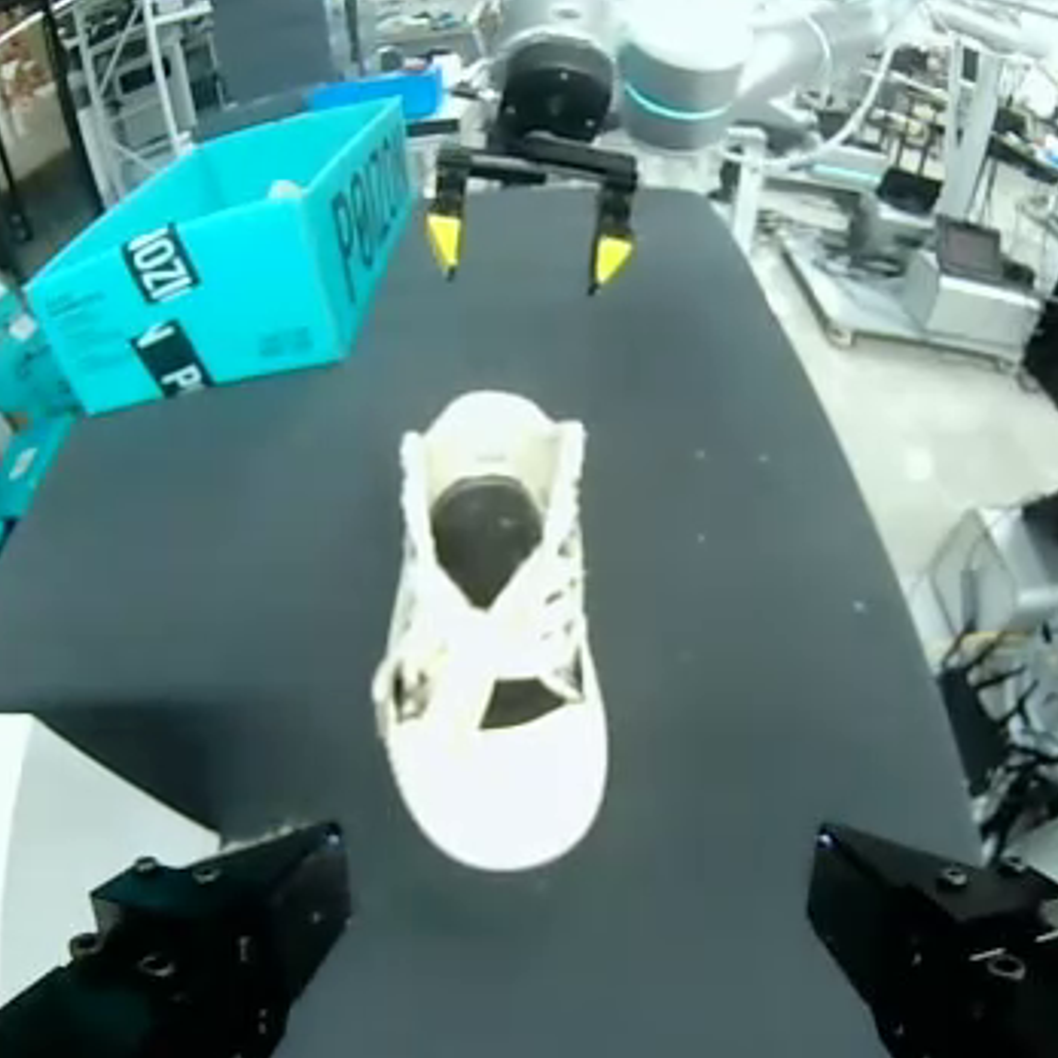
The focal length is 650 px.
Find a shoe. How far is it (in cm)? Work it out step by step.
Pixel: (486, 684)
Endpoints: (390, 638), (585, 624)
Apparent span = sqrt((585 - 390)**2 + (638 - 624)**2) = 196 px
Actual span ~ 8.0 cm
Depth = focal length * actual span / apparent span = 650 * 8.0 / 196 = 26.5 cm
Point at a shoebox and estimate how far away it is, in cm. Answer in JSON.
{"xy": [236, 272], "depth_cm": 39.0}
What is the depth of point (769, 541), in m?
0.378
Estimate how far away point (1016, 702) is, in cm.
93.5
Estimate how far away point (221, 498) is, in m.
0.392
